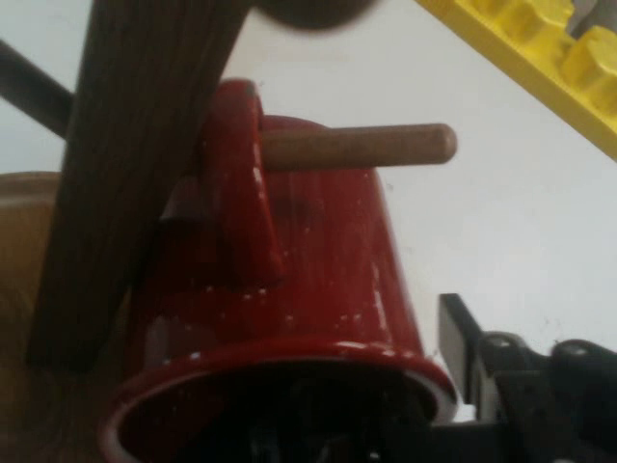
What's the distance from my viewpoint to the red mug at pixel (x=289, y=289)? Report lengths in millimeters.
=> 128 mm
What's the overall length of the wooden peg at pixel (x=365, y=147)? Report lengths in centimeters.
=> 4.3 cm
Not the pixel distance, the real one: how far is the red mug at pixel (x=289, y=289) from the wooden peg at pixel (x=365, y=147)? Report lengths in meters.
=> 0.036 m
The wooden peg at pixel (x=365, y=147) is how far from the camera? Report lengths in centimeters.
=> 13.0 cm
